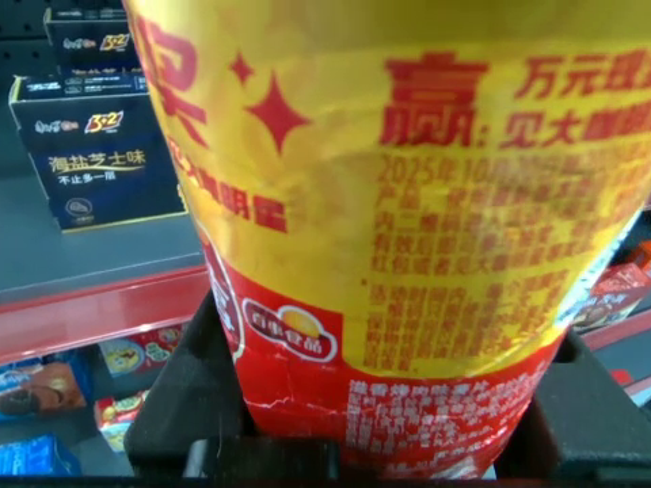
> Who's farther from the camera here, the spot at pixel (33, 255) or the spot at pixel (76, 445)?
the spot at pixel (76, 445)
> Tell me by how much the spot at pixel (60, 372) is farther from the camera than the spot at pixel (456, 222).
20.7 inches
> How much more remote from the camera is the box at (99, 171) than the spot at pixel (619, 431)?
9.3 inches
